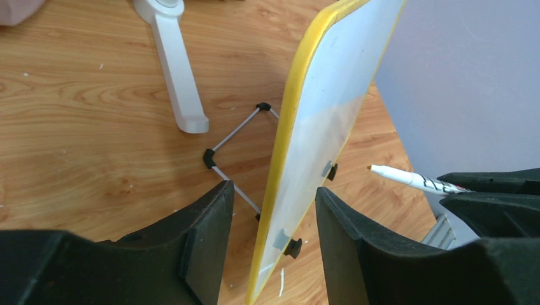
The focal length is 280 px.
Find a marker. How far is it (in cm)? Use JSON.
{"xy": [439, 187], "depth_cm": 18.3}
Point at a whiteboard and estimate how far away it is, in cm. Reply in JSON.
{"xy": [330, 44], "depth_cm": 11.6}
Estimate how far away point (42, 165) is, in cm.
22.9
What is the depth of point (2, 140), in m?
0.218
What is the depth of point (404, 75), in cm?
77.3
